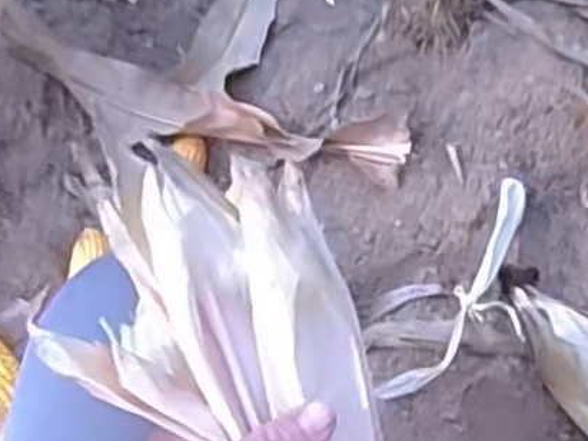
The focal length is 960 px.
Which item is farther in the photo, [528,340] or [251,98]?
[251,98]

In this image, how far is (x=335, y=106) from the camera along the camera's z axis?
1186mm

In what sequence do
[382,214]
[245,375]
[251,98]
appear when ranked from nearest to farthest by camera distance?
[245,375] → [382,214] → [251,98]

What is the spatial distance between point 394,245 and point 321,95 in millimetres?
250

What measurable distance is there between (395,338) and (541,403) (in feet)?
0.528

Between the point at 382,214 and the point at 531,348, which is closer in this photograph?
the point at 531,348

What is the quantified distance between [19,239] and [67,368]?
0.792 metres

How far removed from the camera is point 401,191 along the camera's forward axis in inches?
43.08

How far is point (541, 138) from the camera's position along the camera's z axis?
3.472 ft

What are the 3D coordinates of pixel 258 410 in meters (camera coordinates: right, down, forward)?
(-0.014, 0.077, 0.389)

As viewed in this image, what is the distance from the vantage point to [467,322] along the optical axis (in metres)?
0.912

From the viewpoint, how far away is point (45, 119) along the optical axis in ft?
3.955

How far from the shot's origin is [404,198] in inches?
42.76

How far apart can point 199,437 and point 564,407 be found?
2.027 ft

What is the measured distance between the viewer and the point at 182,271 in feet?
1.242

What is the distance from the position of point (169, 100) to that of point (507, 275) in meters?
0.498

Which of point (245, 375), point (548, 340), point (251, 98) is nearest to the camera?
point (245, 375)

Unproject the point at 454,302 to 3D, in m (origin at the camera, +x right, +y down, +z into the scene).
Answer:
(0.159, 0.082, 0.943)

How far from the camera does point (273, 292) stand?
386 millimetres

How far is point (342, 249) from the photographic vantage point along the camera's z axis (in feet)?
3.535

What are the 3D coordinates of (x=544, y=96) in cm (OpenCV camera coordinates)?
(28.4, -14.1, 107.0)

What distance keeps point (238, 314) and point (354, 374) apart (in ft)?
0.192
